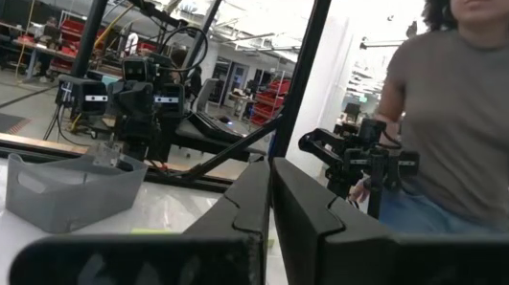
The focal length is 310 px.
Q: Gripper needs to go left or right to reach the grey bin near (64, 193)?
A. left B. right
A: A
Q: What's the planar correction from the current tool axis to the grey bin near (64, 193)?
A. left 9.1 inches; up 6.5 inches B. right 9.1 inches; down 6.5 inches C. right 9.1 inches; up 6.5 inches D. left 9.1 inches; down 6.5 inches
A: D
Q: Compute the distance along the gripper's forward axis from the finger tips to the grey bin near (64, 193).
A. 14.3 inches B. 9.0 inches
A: B
